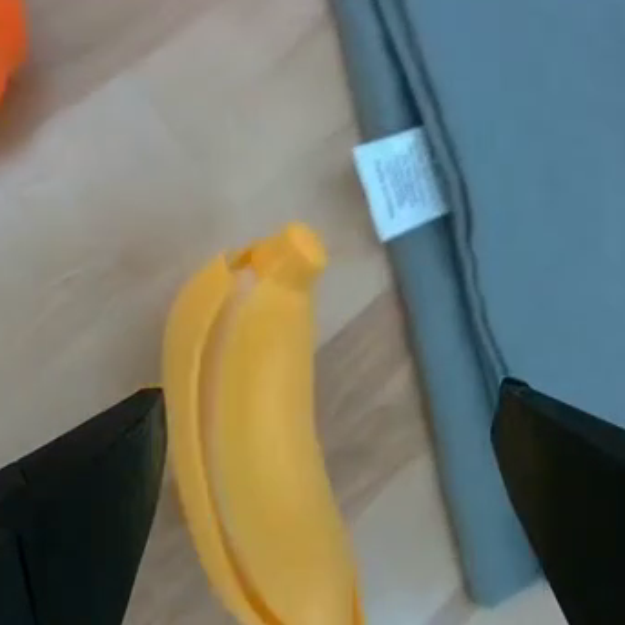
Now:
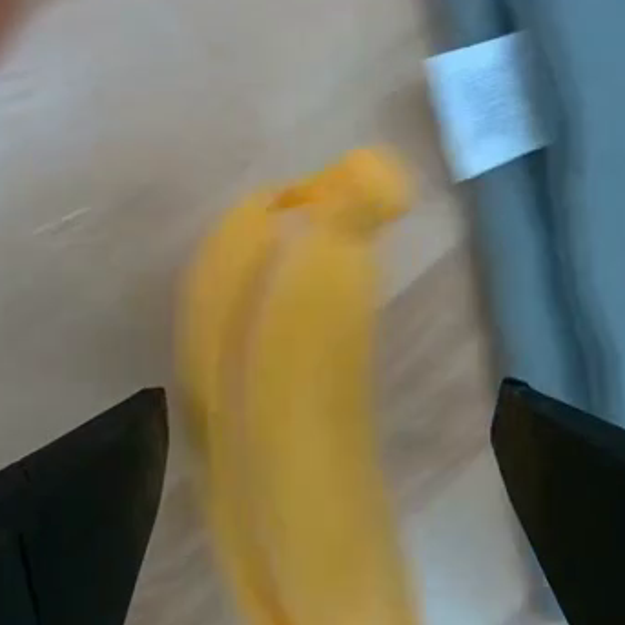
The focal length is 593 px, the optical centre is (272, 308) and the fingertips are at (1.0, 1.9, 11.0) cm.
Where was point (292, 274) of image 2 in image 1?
[249, 319]
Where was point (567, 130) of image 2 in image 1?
[465, 200]
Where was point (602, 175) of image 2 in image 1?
[495, 234]
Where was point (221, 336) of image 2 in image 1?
[196, 370]
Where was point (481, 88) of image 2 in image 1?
[396, 169]
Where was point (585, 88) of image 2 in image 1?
[473, 165]
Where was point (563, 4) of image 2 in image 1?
[457, 104]
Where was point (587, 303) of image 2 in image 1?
[492, 335]
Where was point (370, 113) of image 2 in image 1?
[309, 190]
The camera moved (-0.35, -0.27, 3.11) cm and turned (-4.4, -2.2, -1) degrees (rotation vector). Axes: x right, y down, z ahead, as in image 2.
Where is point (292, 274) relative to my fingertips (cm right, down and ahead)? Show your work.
In image 1: (249, 319)
Lens distortion: small
Corrected for the turn = (249, 319) rotated by (4.4, 2.2, 1) degrees = (272, 273)
Disparity in x = 272 - 292 = -20 px
Pixels from centre = 272 - 272 = 0 px
Depth = (focal length * move right - pixels from centre * move ahead) / disparity = (593 * (-0.35) - 0 * 3.11) / (-20) = (-207.55 - 0) / (-20) = -207.55 / (-20) = 10.4 cm
Right of the camera = (x - centre x) * depth / focal length = (292 - 272) * 10.4 / 593 = 0.4 cm
Down from the camera = (y - centre y) * depth / focal length = (274 - 308) * 10.4 / 593 = -0.6 cm
Offset = (right, down, depth) - fingertips = (0.4, -0.6, 10.4) - (1.0, 1.9, 11.0) = (-0.6, -2.5, -0.6) cm
Between the fingers? no
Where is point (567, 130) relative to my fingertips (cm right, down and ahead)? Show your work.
In image 1: (465, 200)
Lens distortion: small
Corrected for the turn = (465, 200) rotated by (4.4, 2.2, 1) degrees = (496, 154)
Disparity in x = 496 - 567 = -71 px
Pixels from centre = 496 - 272 = 224 px
Depth = (focal length * move right - pixels from centre * move ahead) / disparity = (593 * (-0.35) - 224 * 3.11) / (-71) = (-207.55 - 696.64) / (-71) = -904.19 / (-71) = 12.7 cm
Right of the camera = (x - centre x) * depth / focal length = (567 - 272) * 12.7 / 593 = 6.3 cm
Down from the camera = (y - centre y) * depth / focal length = (130 - 308) * 12.7 / 593 = -3.8 cm
Offset = (right, down, depth) - fingertips = (6.3, -3.8, 12.7) - (1.0, 1.9, 11.0) = (5.3, -5.7, 1.7) cm
Between the fingers? no
